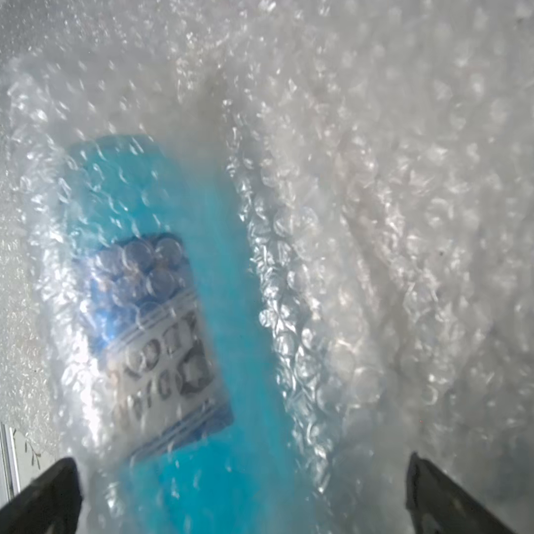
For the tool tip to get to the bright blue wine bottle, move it 2.3 cm left, 2.2 cm up and 3.1 cm forward.
